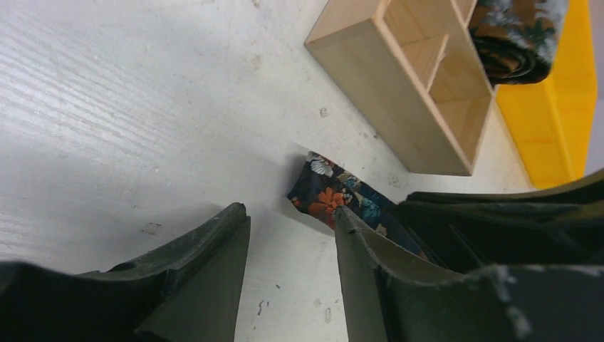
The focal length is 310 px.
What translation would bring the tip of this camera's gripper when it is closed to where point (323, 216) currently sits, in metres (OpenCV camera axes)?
(0.019, 0.008, 0.037)

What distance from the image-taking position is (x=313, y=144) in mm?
205

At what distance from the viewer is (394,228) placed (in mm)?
209

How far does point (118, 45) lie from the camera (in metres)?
0.13

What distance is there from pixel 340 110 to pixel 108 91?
0.14 metres

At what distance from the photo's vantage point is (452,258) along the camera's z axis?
18.7 cm

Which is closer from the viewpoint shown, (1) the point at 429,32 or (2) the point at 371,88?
(2) the point at 371,88

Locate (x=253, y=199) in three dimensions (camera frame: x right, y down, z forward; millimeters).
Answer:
(-27, 14, 178)

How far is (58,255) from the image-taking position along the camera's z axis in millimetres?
121

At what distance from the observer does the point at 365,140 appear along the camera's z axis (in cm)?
24.0

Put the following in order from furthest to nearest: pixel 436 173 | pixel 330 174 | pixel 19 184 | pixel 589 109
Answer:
pixel 589 109, pixel 436 173, pixel 330 174, pixel 19 184

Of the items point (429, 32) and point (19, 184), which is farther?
point (429, 32)

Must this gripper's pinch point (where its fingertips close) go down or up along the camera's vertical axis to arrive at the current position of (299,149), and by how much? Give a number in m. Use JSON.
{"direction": "up", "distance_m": 0.033}

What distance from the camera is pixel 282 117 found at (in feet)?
0.62

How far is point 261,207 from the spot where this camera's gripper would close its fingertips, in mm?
37

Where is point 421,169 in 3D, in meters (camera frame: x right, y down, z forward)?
(0.107, -0.004, 0.272)

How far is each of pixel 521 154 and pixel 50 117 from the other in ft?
1.95

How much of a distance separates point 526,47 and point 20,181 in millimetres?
298

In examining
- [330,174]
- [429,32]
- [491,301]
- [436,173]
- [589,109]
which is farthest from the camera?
[589,109]

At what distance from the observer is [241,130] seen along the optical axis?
17.0cm

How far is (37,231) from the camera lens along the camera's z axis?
0.12 m

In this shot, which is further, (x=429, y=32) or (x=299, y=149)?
(x=429, y=32)

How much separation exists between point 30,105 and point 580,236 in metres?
0.24

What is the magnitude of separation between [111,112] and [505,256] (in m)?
0.21

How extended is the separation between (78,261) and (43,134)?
2.07 inches

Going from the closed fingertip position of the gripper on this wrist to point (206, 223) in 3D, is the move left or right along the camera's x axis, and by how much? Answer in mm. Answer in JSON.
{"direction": "left", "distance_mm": 29}

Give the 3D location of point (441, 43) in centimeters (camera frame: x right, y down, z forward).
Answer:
(10.5, -9.8, 22.8)
